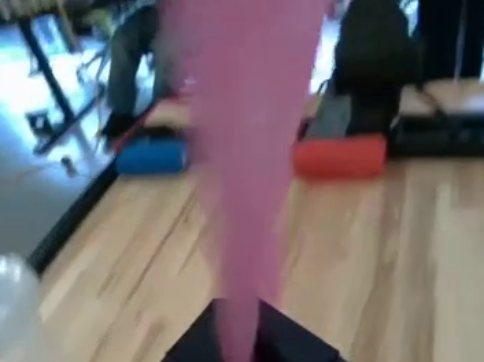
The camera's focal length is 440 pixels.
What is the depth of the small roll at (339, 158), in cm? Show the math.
Actual size ≈ 4.7 cm
Edge pixels: (338, 138), (340, 176)
Apparent size = √((340 - 338)² + (176 - 138)²) = 38 px
Depth = focal length · actual size / apparent size = 440 · 4.7 / 38 = 54.4 cm
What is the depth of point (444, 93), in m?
0.613
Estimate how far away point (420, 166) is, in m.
0.537
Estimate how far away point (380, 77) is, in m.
0.484
